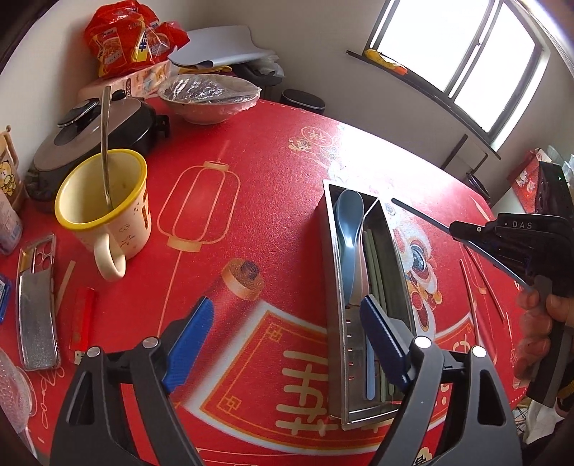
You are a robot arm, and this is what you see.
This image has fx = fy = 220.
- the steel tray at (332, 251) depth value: 22.4 centimeters.
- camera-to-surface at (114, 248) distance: 15.4 centimeters.
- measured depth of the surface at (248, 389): 16.1 centimeters.
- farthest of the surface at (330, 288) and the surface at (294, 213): The surface at (294, 213).
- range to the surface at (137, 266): 19.3 centimeters.
